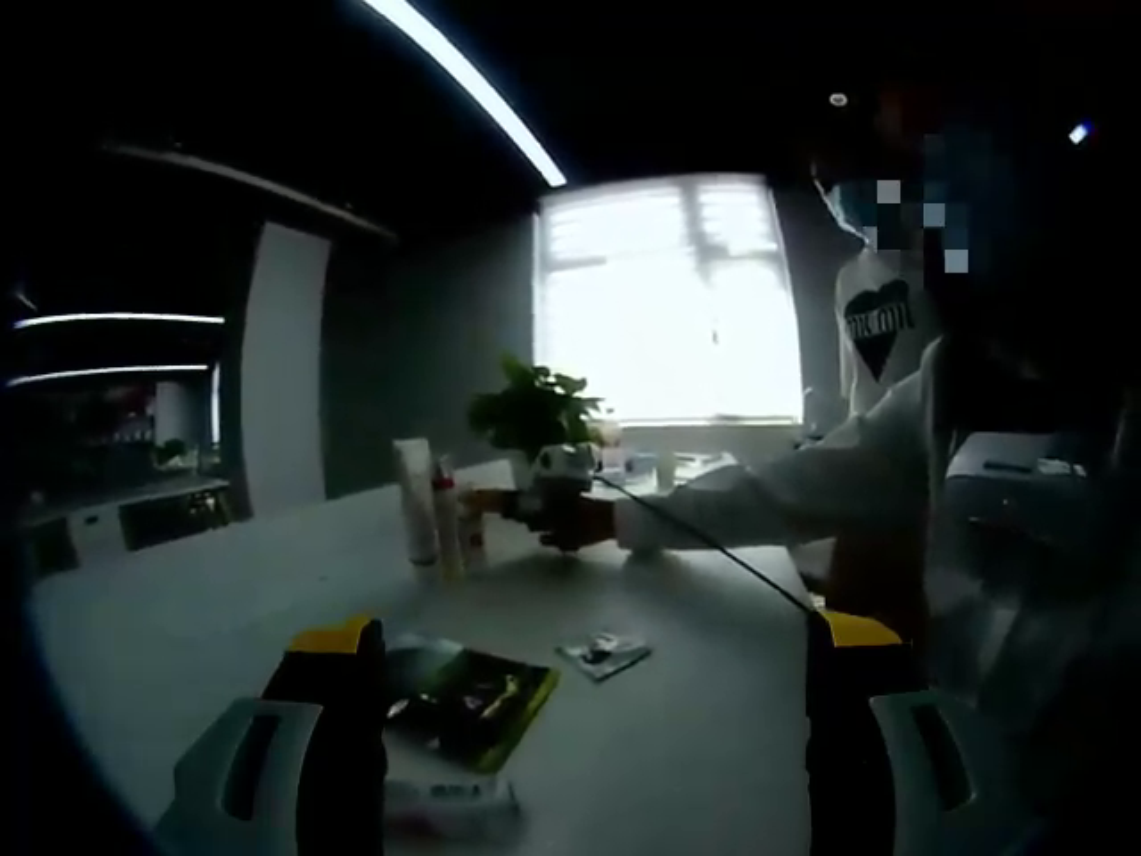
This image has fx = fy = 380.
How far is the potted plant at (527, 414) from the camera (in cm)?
103.4
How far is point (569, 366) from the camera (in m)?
2.48
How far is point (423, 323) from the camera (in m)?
2.67
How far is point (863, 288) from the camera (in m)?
0.49
